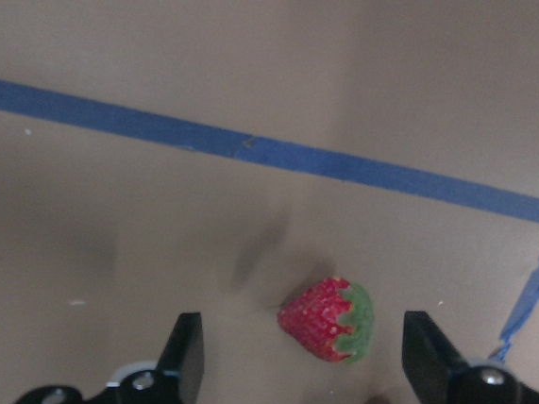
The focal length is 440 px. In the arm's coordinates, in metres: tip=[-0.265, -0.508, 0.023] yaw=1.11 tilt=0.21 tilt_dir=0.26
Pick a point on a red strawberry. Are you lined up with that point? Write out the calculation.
Red strawberry: at (329, 318)
Spot straight below the gripper: (299, 322)
Gap right in the image ≈ 0.010 m
Gap up in the image ≈ 0.004 m
Image right, in the arm's axes = (cos(yaw), sin(yaw)) = (cos(1.11), sin(1.11)) = (0.445, 0.896)
Image up, in the arm's axes = (-sin(yaw), cos(yaw)) = (-0.896, 0.445)
Move = gap right * image right + gap up * image up = 0.010 * (0.445, 0.896) + 0.004 * (-0.896, 0.445) = (0.001, 0.011) m
Target = tip + move = (-0.265, -0.508) + (0.001, 0.011) = (-0.264, -0.497) m
Distance to move = sqrt(0.001^2 + 0.011^2) = 0.011 m
Lined up (within 0.02 m)? 0.011 < 0.02, so yes
